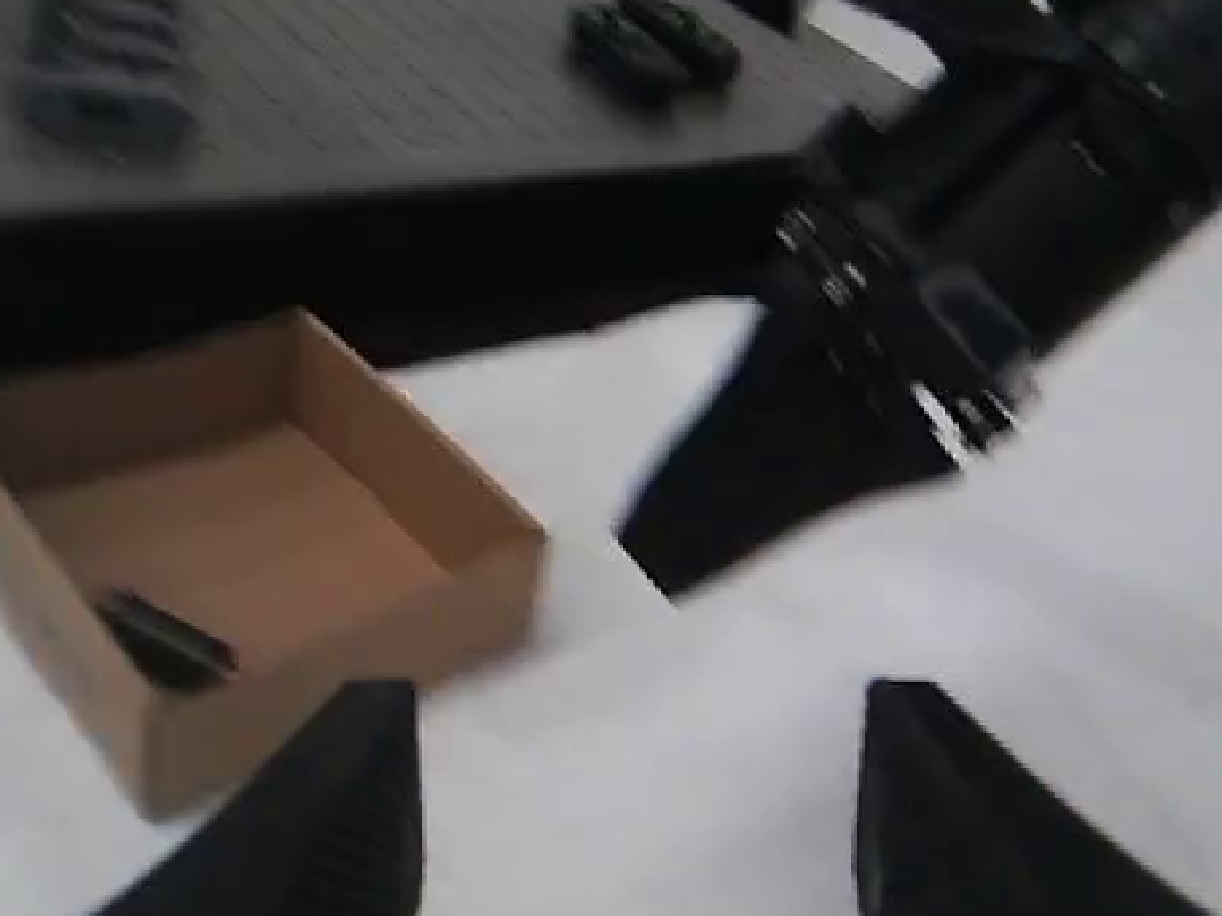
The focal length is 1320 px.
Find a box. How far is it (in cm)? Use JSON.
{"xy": [240, 476], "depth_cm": 50.7}
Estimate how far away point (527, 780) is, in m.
0.427
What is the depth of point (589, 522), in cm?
54.0
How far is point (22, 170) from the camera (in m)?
0.536
